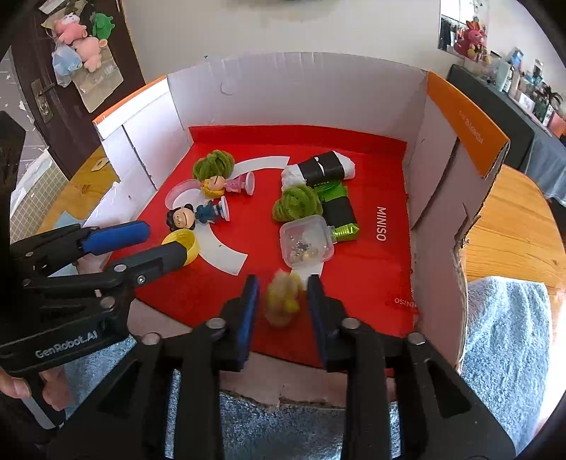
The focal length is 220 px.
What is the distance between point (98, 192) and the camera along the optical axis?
0.26m

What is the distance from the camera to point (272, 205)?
18.5cm

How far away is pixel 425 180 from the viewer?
0.465 feet

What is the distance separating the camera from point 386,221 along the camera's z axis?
161 mm

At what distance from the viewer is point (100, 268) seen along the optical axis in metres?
0.15

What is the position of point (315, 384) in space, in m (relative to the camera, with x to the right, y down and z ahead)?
(0.015, 0.070, 0.078)

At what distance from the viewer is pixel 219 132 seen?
0.777 ft

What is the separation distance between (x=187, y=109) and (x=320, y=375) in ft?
0.93

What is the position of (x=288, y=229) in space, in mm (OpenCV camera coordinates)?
(5, 2, 152)

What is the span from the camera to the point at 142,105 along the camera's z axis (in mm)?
168

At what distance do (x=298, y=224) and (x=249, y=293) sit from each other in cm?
6.4

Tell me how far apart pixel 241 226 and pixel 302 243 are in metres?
0.06

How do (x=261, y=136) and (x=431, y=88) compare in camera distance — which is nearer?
(x=431, y=88)

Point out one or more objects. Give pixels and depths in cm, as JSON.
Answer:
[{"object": "blurred yellowish toy", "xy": [283, 301], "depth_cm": 12.2}]

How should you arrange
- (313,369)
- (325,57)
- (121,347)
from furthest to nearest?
(325,57), (121,347), (313,369)

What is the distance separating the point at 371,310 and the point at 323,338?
62 mm

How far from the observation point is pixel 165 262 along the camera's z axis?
0.12 m

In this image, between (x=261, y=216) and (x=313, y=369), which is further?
(x=261, y=216)
